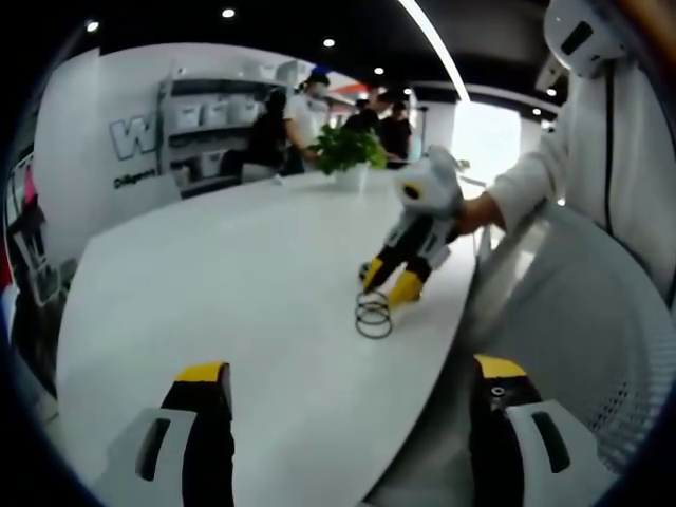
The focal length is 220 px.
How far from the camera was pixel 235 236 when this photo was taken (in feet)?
1.60

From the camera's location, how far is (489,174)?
3902mm

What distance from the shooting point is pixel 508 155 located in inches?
137.37

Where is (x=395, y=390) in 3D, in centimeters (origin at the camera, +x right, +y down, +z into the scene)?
(4.8, 12.3, 18.3)

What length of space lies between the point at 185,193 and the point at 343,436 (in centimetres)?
244.7

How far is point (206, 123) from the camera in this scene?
1.52 m

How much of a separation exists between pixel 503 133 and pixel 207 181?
17.693 feet

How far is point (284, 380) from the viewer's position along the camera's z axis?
187mm

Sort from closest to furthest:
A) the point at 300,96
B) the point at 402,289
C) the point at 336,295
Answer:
the point at 402,289
the point at 336,295
the point at 300,96

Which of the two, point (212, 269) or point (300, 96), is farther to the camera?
point (300, 96)

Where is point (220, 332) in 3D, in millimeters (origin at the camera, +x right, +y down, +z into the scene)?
(-151, 88, 231)

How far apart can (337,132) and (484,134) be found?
469.3 centimetres

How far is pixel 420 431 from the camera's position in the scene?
0.14 m

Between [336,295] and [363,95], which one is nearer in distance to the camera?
[336,295]

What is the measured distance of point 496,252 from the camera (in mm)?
354

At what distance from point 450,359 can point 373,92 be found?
4916 mm

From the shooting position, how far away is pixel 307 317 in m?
0.27
